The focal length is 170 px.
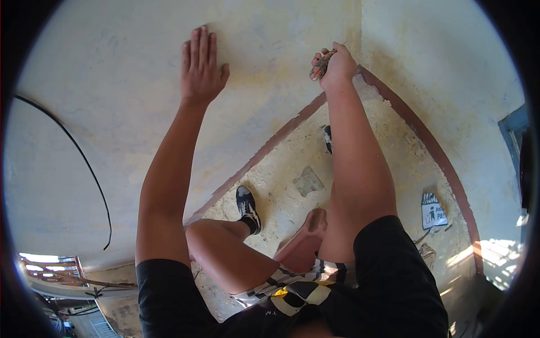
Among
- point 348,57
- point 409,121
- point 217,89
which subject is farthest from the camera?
point 409,121

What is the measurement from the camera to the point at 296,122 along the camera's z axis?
29.89 inches

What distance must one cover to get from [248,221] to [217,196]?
0.229 meters

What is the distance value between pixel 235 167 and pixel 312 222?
1.293 ft

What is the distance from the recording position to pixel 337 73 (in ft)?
0.784

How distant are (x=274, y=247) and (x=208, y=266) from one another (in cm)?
47.9

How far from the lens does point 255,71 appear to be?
384 millimetres

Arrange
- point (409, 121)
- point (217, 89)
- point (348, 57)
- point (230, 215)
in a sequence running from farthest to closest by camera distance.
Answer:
point (230, 215)
point (409, 121)
point (217, 89)
point (348, 57)

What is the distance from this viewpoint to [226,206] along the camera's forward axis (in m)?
0.907

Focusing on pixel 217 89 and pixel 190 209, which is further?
pixel 190 209

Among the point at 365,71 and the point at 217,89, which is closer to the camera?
the point at 217,89

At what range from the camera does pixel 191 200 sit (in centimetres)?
71.1

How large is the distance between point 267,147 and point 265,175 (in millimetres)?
145

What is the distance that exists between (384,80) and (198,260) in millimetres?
936

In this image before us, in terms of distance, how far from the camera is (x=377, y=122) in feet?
2.228

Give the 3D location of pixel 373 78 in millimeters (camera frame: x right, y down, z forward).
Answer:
(477, -423, 616)

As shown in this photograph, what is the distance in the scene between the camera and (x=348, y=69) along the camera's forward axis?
0.231 m

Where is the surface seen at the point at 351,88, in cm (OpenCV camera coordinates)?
(13.2, -13.1, 23.5)

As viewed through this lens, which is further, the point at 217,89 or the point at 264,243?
the point at 264,243

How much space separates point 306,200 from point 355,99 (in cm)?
59.2

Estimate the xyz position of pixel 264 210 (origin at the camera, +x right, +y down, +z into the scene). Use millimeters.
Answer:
(-27, 198, 832)

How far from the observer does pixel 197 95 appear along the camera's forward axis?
0.288 meters

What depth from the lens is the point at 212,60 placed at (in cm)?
26.6
